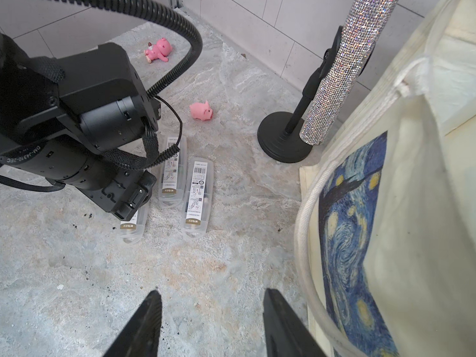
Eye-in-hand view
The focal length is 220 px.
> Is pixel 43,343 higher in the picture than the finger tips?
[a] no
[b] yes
a
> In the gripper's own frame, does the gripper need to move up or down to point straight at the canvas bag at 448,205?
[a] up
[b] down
a
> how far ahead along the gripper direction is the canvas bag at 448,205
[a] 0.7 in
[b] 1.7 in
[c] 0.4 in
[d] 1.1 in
d
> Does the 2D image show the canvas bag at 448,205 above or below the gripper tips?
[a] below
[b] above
b
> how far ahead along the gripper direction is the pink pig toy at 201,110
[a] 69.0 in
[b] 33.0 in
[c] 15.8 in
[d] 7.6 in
c
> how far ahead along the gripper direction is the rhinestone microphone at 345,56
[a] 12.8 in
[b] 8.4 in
b
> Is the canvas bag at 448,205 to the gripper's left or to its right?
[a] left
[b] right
b
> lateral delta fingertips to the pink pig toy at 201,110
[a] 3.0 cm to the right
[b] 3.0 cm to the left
b
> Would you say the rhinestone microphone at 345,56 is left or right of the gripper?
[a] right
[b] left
a
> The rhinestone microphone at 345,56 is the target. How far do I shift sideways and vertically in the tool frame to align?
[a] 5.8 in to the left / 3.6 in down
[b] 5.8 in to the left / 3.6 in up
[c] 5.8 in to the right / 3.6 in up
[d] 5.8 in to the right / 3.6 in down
c
